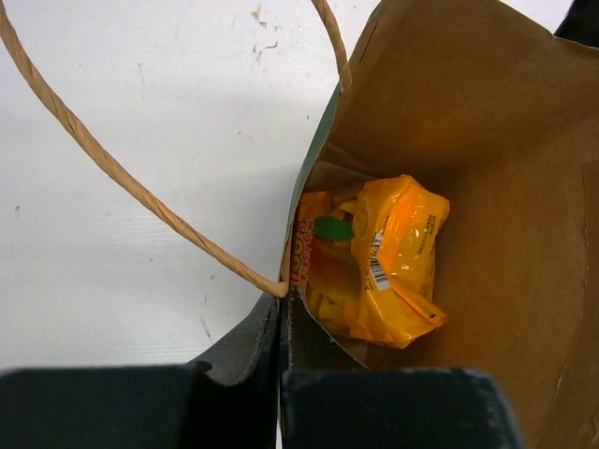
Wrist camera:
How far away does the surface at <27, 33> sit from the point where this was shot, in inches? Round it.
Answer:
It's about 14 inches away.
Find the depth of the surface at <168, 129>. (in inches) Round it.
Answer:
That's 15 inches.
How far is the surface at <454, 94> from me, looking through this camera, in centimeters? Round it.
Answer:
The depth is 19 centimeters.
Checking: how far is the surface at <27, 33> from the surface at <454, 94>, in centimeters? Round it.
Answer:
Best guess: 41 centimeters.
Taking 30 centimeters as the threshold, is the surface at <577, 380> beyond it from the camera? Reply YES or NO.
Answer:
NO
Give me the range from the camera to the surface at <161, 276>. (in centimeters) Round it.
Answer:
35 centimeters or so.
